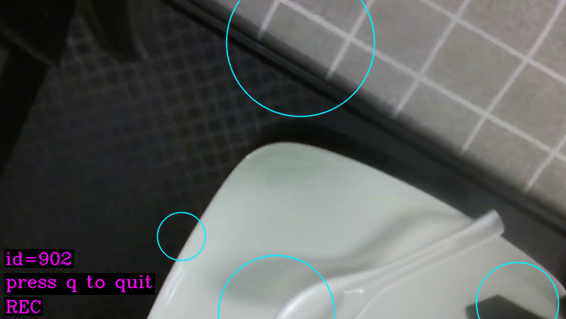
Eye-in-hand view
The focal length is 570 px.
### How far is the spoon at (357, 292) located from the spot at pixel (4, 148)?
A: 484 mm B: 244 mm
B

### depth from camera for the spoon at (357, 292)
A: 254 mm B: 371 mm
B

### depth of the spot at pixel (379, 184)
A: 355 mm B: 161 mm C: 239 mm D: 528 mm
A

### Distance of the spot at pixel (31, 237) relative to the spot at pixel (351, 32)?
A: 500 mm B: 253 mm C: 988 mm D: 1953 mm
B

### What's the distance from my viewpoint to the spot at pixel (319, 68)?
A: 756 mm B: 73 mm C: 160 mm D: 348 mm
D

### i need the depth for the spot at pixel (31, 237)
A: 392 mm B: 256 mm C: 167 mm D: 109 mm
A

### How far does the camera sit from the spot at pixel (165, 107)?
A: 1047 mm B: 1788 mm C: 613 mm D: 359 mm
D

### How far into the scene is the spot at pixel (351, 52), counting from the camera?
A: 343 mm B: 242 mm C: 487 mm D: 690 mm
A

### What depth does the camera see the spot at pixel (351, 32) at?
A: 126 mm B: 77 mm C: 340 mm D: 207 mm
C

